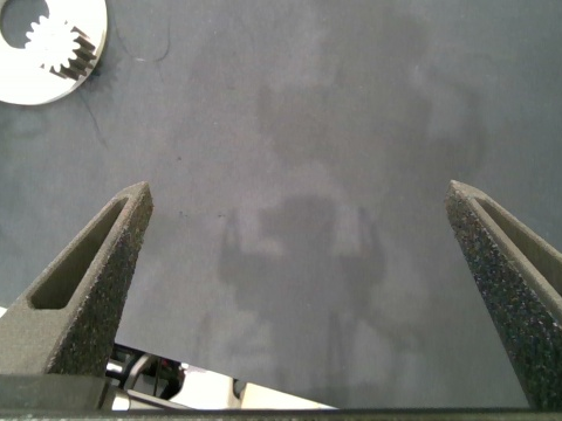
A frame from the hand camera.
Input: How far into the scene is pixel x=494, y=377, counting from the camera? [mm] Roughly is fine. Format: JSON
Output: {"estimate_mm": 313}
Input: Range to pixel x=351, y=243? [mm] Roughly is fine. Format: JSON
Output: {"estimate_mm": 309}
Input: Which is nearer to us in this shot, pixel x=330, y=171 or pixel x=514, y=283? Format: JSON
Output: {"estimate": "pixel x=514, y=283"}
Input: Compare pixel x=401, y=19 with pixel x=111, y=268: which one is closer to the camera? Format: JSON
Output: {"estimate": "pixel x=111, y=268"}
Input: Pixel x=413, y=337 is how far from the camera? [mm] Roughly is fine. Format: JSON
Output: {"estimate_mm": 312}
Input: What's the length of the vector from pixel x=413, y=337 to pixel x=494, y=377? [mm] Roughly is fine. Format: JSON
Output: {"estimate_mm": 72}
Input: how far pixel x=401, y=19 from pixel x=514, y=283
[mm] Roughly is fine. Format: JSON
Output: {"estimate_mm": 268}
